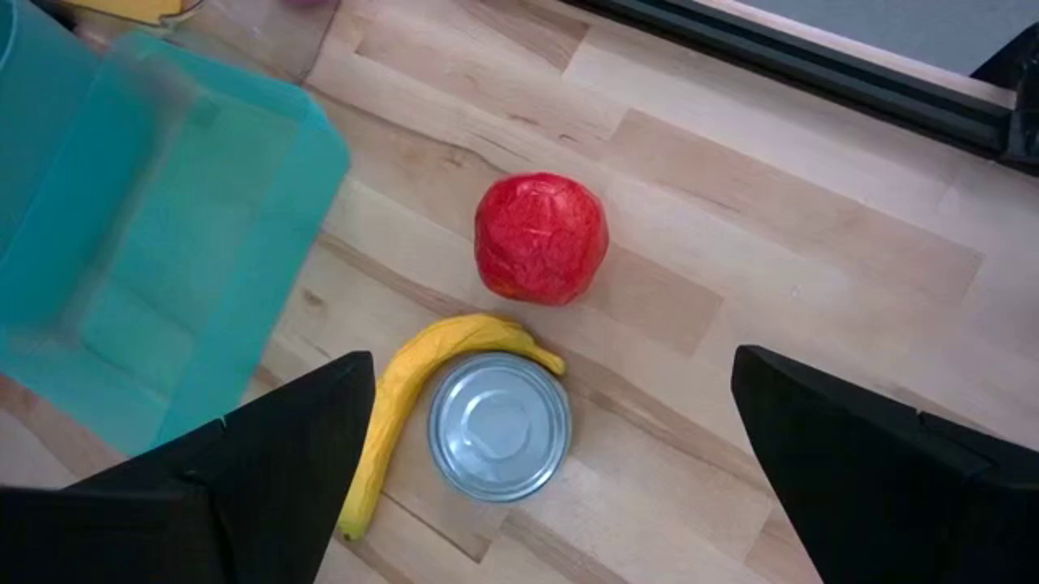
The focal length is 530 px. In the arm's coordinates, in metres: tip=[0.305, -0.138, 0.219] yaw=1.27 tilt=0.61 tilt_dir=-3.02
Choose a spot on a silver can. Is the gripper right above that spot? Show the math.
Silver can: pixel (499, 425)
Spot straight below the gripper: (636, 391)
Offset right in the picture ≈ -0.077 m
Offset up in the picture ≈ -0.020 m
Picture right, in the arm's axes = (cos(yaw), sin(yaw)) = (cos(1.27), sin(1.27)) = (0.296, 0.955)
Picture up, in the arm's axes = (-sin(yaw), cos(yaw)) = (-0.955, 0.296)
Move = offset right · picture right + offset up · picture up = -0.077 · (0.296, 0.955) + (-0.020) · (-0.955, 0.296) = (-0.004, -0.079) m
New position = tip + move = (0.305, -0.138) + (-0.004, -0.079) = (0.301, -0.217) m
Distance to move = √((-0.004)² + (-0.079)²) = 0.079 m
Lined up (within 0.02 m)? 0.079 ≥ 0.02, so no
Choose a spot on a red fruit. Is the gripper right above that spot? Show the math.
Red fruit: pixel (541, 239)
Spot straight below the gripper: (636, 391)
Offset right in the picture ≈ -0.040 m
Offset up in the picture ≈ 0.078 m
Picture right, in the arm's axes = (cos(yaw), sin(yaw)) = (cos(1.27), sin(1.27)) = (0.296, 0.955)
Picture up, in the arm's axes = (-sin(yaw), cos(yaw)) = (-0.955, 0.296)
Move = offset right · picture right + offset up · picture up = -0.040 · (0.296, 0.955) + 0.078 · (-0.955, 0.296) = (-0.086, -0.015) m
New position = tip + move = (0.305, -0.138) + (-0.086, -0.015) = (0.219, -0.153) m
Distance to move = √((-0.086)² + (-0.015)²) = 0.087 m
Lined up (within 0.02 m)? 0.087 ≥ 0.02, so no
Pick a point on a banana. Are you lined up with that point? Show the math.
Banana: pixel (406, 404)
Spot straight below the gripper: (636, 391)
Offset right in the picture ≈ -0.138 m
Offset up in the picture ≈ -0.008 m
Picture right, in the arm's axes = (cos(yaw), sin(yaw)) = (cos(1.27), sin(1.27)) = (0.296, 0.955)
Picture up, in the arm's axes = (-sin(yaw), cos(yaw)) = (-0.955, 0.296)
Move = offset right · picture right + offset up · picture up = -0.138 · (0.296, 0.955) + (-0.008) · (-0.955, 0.296) = (-0.033, -0.134) m
New position = tip + move = (0.305, -0.138) + (-0.033, -0.134) = (0.272, -0.272) m
Distance to move = √((-0.033)² + (-0.134)²) = 0.138 m
Lined up (within 0.02 m)? 0.138 ≥ 0.02, so no
